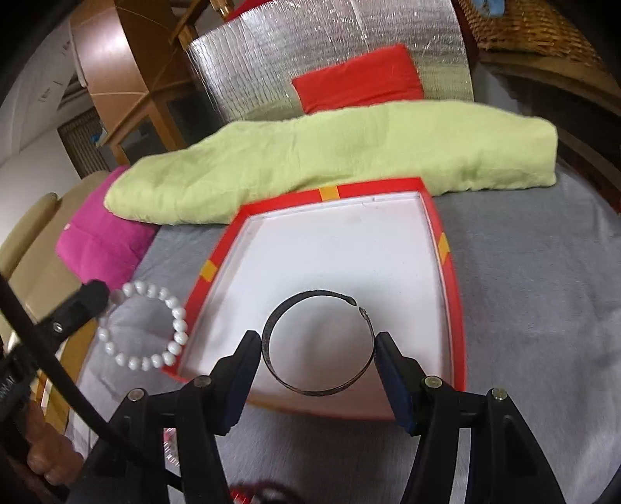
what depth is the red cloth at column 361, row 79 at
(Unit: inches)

Maybe 21.6 inches.

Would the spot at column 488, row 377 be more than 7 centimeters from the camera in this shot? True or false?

True.

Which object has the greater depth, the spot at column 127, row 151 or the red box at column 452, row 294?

The spot at column 127, row 151.

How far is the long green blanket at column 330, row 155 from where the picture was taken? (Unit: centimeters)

Approximately 30.6 centimeters.

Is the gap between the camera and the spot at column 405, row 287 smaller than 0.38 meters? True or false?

True.

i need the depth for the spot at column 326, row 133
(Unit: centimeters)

Close to 31.7 centimeters.

